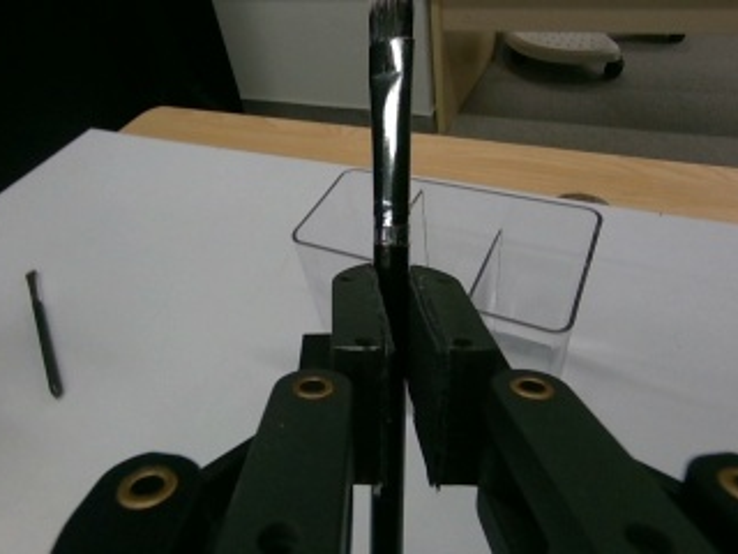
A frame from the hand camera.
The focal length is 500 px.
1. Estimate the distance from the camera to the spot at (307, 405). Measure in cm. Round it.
about 7 centimeters
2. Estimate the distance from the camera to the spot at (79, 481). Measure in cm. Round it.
about 27 centimeters
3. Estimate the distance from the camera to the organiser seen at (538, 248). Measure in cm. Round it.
about 25 centimeters
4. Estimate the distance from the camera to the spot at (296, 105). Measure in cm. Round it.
about 173 centimeters
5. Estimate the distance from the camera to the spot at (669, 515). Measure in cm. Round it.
about 5 centimeters
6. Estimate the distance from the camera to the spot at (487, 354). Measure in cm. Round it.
about 8 centimeters
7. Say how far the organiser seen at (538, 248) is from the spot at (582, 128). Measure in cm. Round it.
about 144 centimeters
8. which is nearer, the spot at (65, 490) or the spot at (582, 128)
the spot at (65, 490)
